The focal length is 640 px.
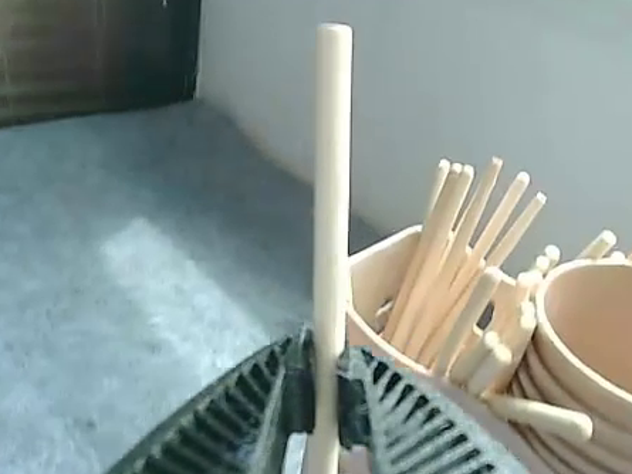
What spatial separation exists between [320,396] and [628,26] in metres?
0.35

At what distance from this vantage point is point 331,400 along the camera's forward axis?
0.12 metres

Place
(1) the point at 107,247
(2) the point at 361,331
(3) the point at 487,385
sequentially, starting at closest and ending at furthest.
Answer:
(3) the point at 487,385
(2) the point at 361,331
(1) the point at 107,247

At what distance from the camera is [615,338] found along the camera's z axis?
0.22m

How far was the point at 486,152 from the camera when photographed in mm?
482

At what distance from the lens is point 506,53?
44.6 centimetres

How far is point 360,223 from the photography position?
59.0 centimetres

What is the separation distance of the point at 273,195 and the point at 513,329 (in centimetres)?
44.6

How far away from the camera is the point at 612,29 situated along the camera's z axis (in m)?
0.39

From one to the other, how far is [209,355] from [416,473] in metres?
0.34

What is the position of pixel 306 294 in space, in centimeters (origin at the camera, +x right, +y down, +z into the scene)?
(-0.7, 4.4, 48.8)

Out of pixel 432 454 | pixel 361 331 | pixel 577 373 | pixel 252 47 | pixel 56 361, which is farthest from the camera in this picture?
pixel 252 47

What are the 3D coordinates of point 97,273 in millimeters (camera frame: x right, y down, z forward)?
(-155, 26, 473)

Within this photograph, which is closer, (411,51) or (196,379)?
(196,379)

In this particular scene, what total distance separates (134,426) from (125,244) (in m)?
0.18

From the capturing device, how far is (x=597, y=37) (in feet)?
1.29

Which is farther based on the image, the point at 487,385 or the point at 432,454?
the point at 487,385

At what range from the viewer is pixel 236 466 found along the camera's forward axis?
0.09 m

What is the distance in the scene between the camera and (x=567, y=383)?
168mm

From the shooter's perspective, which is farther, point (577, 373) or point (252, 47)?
point (252, 47)

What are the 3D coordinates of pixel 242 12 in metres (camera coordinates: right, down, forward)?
(-0.074, -0.227, 0.655)

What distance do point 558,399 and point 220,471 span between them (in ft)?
0.37

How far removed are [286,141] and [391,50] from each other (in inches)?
6.84
